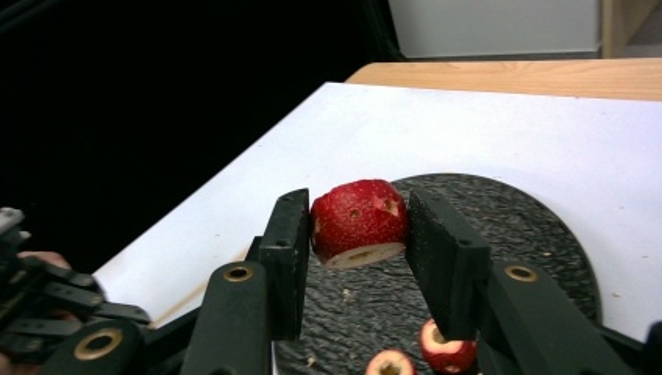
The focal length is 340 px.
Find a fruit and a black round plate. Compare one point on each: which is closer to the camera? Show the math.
Fruit: pixel (359, 230), depth ≈ 9.0 cm
Black round plate: pixel (366, 314), depth ≈ 24.0 cm
Compare the depths: 9.0 < 24.0
Answer: fruit
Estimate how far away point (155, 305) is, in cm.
38.5
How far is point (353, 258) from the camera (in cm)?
9.6
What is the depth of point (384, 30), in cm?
116.9
